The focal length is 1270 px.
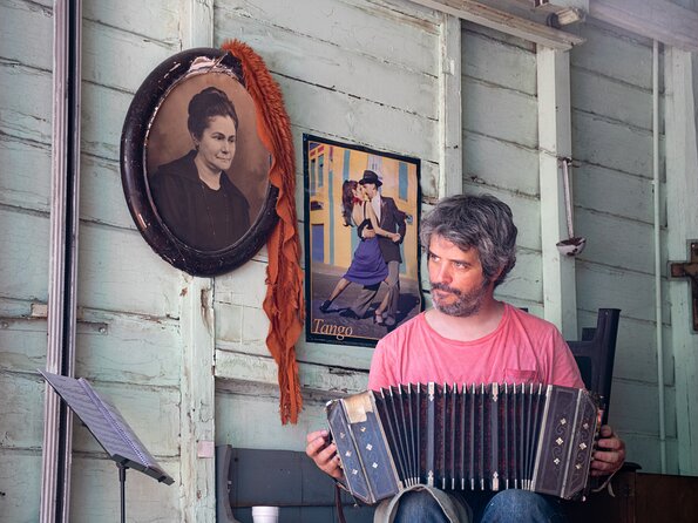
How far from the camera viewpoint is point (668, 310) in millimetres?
5480

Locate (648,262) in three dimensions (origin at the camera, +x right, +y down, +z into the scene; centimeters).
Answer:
(129, 0, 545)

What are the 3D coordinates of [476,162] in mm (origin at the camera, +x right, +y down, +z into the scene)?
(493, -382, 4897)

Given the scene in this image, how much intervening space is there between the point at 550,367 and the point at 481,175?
51.8 inches

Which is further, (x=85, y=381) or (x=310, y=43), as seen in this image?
(x=310, y=43)

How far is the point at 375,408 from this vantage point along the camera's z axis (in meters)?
3.38

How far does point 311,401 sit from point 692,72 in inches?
98.6

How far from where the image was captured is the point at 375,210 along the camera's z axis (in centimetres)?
448

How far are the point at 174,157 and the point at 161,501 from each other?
3.43 feet

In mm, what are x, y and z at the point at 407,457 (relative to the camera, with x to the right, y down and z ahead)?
(155, 518, 3350)

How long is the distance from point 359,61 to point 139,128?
1020mm

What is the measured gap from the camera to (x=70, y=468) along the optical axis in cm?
353

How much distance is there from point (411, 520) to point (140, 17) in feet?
5.77

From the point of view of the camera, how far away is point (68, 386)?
129 inches

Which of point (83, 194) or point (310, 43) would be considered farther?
point (310, 43)

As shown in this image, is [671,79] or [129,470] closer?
[129,470]

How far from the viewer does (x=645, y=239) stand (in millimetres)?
5458

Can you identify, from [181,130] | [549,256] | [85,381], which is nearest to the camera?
[85,381]

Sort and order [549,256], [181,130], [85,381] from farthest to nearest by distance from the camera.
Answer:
[549,256] > [181,130] > [85,381]

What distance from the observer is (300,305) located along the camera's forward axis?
4.17 m

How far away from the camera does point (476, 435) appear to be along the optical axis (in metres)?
3.36

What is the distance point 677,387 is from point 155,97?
2.73 metres

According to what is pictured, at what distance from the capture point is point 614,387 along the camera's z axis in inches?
204
